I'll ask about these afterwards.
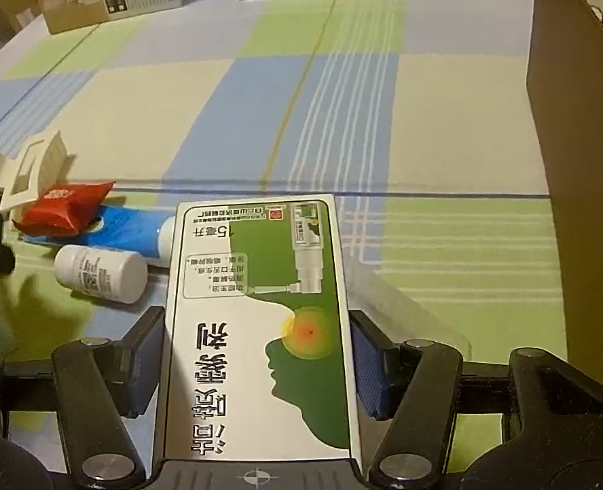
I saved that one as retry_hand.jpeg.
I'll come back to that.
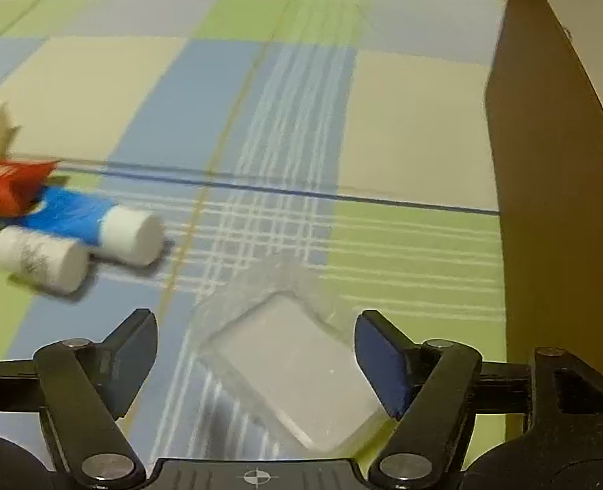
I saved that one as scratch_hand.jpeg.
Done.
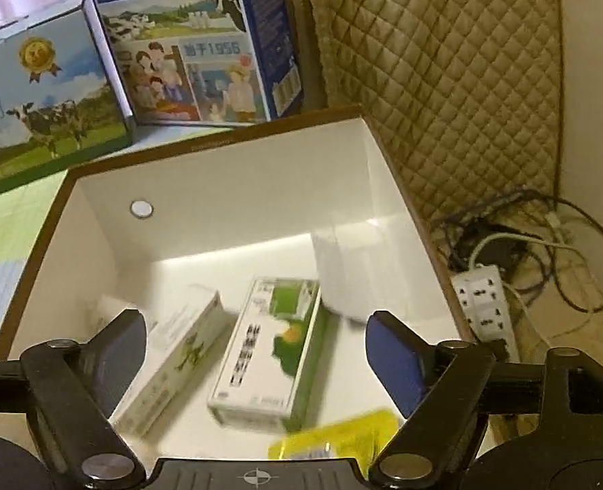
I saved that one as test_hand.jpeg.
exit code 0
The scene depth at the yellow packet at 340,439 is 0.30m.
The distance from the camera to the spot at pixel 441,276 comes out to 0.25m.
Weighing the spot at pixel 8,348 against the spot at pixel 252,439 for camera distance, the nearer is the spot at pixel 8,348.
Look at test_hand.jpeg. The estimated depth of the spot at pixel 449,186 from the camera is 0.81m.
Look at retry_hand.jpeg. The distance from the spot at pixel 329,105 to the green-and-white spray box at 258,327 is 0.27m.
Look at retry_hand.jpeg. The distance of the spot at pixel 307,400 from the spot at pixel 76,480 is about 0.07m.
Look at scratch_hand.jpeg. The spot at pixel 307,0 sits 0.46m from the camera.
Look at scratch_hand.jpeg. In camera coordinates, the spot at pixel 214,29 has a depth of 0.42m.
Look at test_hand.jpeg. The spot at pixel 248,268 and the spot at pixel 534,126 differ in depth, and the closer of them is the spot at pixel 248,268.
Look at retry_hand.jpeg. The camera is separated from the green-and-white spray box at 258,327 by 0.13m.
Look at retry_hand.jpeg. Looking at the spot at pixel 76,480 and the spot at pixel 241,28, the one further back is the spot at pixel 241,28.
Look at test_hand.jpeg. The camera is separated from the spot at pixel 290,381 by 0.32m.
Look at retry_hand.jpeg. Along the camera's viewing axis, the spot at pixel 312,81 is 0.39m out.
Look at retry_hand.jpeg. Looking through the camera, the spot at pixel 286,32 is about 0.46m away.
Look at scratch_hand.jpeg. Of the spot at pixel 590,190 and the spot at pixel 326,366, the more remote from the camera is the spot at pixel 326,366.
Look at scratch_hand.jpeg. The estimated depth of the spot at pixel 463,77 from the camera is 0.39m.
